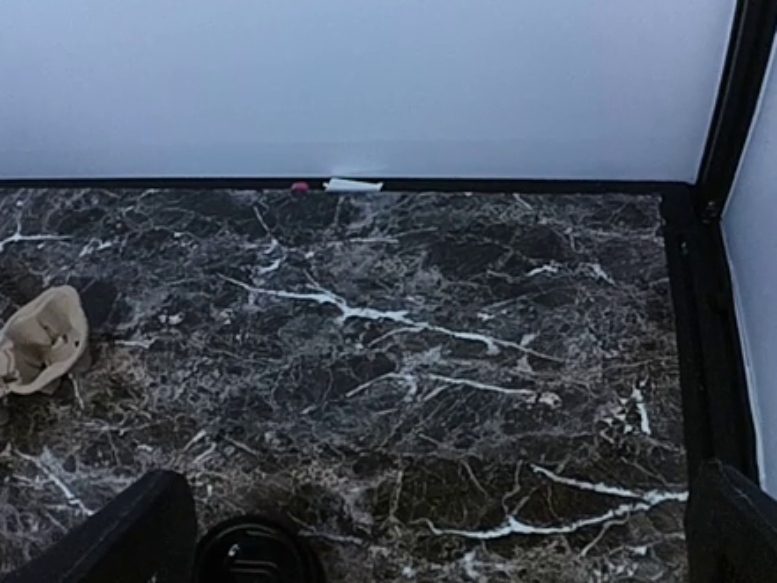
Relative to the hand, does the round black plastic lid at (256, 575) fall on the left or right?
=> Left
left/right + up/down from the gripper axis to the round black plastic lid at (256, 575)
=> Left 12.1 centimetres, then down 27.7 centimetres
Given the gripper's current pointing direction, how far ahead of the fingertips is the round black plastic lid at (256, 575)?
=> Around 13.5 centimetres
